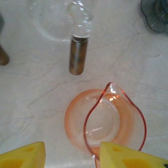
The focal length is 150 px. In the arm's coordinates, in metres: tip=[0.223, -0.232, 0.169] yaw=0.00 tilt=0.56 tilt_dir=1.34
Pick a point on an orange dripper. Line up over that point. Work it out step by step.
Orange dripper: at (77, 123)
Spot straight below the gripper: (58, 123)
Error right in the picture ≈ 0.032 m
Error up in the picture ≈ -0.001 m
Picture right, in the arm's axes = (cos(yaw), sin(yaw)) = (cos(0.00), sin(0.00)) = (1.000, 0.000)
Picture up, in the arm's axes = (-sin(yaw), cos(yaw)) = (0.000, 1.000)
Move = error right · picture right + error up · picture up = 0.032 · (1.000, 0.000) + (-0.001) · (0.000, 1.000) = (0.032, -0.001) m
Target = tip + move = (0.223, -0.232) + (0.032, -0.001) = (0.255, -0.233) m
Distance to move = √(0.032² + (-0.001)²) = 0.032 m
Lined up before the move (within 0.02 m)? 0.032 ≥ 0.02, so no
